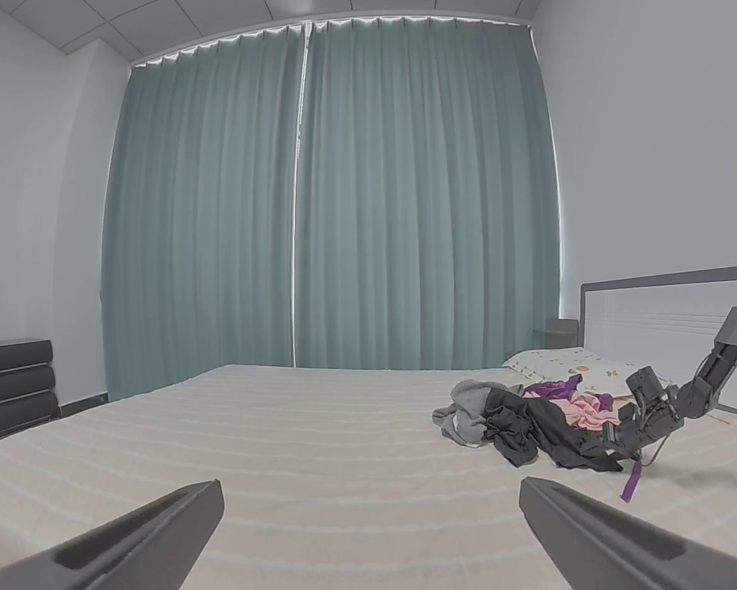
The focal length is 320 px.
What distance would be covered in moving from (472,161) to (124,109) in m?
2.861

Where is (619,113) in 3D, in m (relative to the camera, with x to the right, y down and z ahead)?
(1.173, -0.889, 1.194)

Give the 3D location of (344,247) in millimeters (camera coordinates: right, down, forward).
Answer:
(-148, -296, 2013)

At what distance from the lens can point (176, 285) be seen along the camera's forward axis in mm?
2106

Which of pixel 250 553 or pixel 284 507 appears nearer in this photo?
pixel 250 553

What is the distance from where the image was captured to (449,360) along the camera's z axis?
1943mm

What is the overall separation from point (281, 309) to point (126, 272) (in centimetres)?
133.1

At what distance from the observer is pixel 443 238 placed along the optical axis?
6.468 feet

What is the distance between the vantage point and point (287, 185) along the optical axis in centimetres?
205.1

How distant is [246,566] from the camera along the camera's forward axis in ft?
0.980

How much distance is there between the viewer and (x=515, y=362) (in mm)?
1528

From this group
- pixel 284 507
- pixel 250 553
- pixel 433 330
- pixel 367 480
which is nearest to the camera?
pixel 250 553

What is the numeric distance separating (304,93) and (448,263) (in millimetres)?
1540

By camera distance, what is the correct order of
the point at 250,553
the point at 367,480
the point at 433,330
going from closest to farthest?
the point at 250,553 → the point at 367,480 → the point at 433,330

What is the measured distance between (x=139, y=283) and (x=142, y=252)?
23.0 cm

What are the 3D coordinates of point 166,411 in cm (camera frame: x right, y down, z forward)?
(-62.8, 34.6, 86.1)

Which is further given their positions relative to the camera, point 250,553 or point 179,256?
point 179,256

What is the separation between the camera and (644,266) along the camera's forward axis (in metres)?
1.109

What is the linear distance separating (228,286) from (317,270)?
0.621 meters

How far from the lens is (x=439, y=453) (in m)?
0.638

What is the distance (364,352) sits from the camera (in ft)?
6.500

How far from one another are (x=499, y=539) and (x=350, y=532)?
0.209 meters
